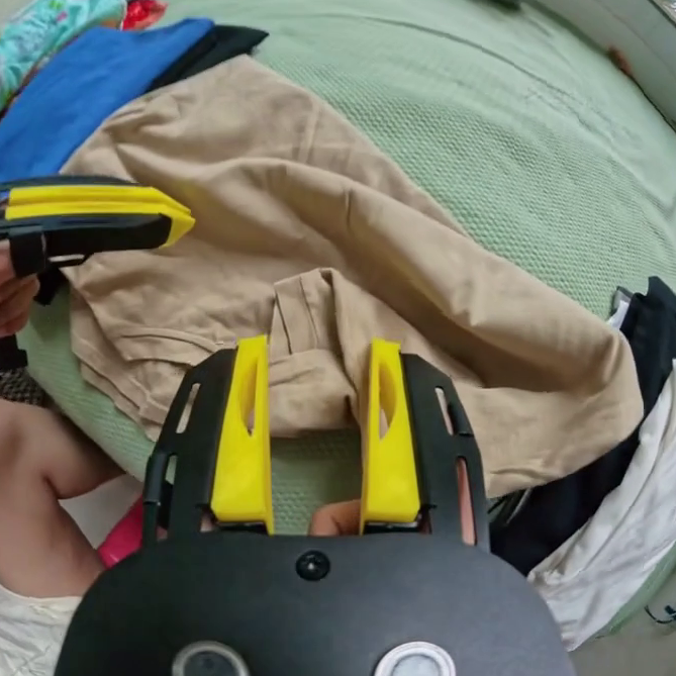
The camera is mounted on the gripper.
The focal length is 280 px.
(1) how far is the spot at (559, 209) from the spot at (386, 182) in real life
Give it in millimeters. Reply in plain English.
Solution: Approximately 217mm.
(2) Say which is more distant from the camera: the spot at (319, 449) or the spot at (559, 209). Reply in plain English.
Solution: The more distant is the spot at (559, 209).
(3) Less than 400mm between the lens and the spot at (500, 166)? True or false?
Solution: True.
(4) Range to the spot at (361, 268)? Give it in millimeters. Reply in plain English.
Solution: Roughly 227mm from the viewpoint.
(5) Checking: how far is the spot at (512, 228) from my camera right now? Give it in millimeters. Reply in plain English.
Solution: Around 247mm.
